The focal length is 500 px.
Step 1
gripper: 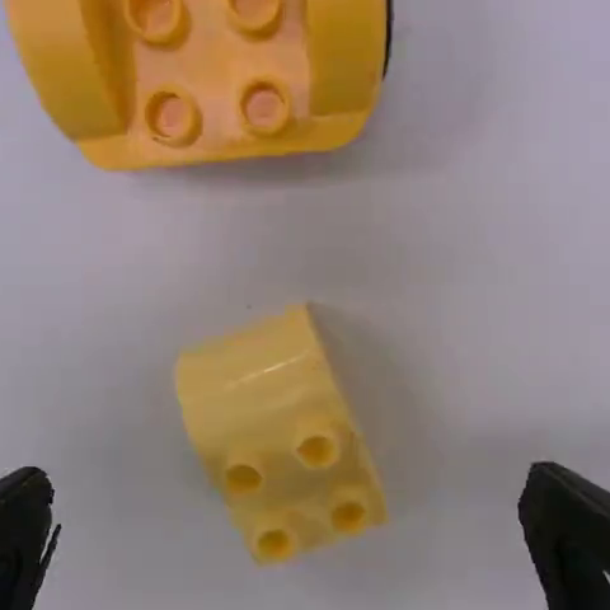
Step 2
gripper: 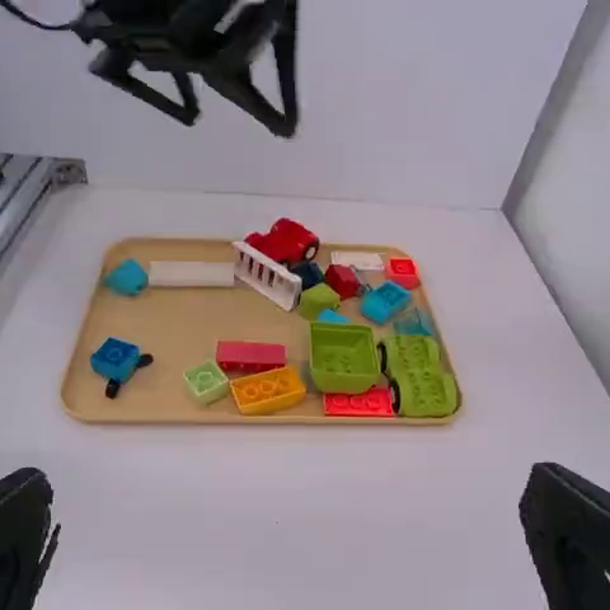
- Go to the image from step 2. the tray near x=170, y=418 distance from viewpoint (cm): 44
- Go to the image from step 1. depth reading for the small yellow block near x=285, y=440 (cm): 10
